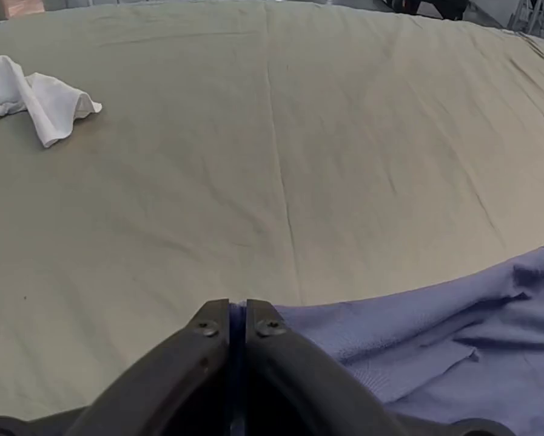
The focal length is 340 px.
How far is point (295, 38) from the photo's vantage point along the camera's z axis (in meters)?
0.527

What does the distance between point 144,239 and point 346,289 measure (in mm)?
164

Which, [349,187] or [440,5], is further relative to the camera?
[440,5]

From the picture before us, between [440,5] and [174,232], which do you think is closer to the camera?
[174,232]

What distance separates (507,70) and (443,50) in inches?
5.96

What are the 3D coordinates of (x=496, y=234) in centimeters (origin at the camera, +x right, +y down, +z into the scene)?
(22.4, 2.6, 30.1)

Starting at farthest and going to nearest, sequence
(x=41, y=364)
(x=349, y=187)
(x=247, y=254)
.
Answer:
(x=349, y=187) > (x=247, y=254) > (x=41, y=364)

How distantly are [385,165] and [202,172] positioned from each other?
188 mm

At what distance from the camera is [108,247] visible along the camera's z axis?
25.8cm

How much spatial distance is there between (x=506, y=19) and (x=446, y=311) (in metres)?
2.941

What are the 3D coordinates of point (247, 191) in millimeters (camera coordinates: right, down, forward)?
(-22, -24, 309)

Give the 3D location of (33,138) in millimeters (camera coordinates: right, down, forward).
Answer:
(-275, -82, 324)

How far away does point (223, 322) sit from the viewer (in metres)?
0.097

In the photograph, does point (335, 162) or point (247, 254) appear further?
point (335, 162)

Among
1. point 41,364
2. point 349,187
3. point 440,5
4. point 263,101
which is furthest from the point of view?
point 440,5

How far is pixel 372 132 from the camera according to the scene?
380 mm

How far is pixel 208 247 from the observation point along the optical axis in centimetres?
27.1

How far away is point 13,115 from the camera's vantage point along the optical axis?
13.60 inches

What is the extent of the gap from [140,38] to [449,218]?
0.532m

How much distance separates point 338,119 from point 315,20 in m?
0.329

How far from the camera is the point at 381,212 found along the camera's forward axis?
309mm

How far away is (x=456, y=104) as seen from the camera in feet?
1.442

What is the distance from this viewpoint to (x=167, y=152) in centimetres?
33.0
